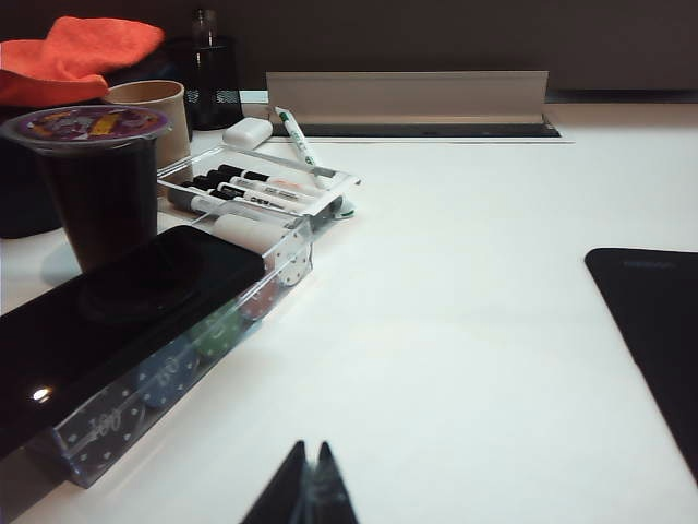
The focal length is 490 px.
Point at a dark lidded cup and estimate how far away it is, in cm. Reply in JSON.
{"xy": [99, 186], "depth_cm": 29.4}
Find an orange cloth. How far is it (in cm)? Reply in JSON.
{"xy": [88, 49], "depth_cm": 51.9}
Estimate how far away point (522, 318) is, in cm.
32.2
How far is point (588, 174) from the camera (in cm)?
50.0
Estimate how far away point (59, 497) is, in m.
0.224
